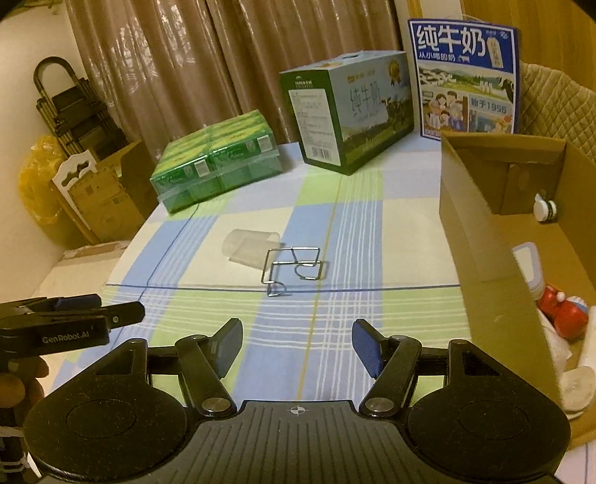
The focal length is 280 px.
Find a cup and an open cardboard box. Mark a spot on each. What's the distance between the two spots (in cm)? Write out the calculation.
Cup: at (250, 249), depth ≈ 40.9 cm
Open cardboard box: at (484, 231), depth ≈ 18.4 cm
Offset in the image plane ≈ 21.6 cm
Depth offset = 40.9 - 18.4 = 22.5 cm
Straight-line distance = sqrt(offset in the image plane^2 + depth offset^2) = sqrt(21.6^2 + 22.5^2) = 31.2 cm
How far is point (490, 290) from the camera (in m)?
0.18
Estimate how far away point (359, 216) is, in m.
0.41
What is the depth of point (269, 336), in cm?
30.1
